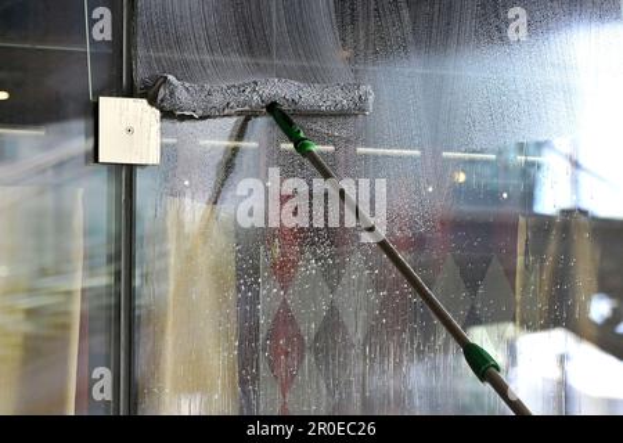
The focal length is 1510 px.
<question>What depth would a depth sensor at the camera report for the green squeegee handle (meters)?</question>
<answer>about 2.58 metres</answer>
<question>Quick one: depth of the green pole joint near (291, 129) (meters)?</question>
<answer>about 2.55 metres</answer>
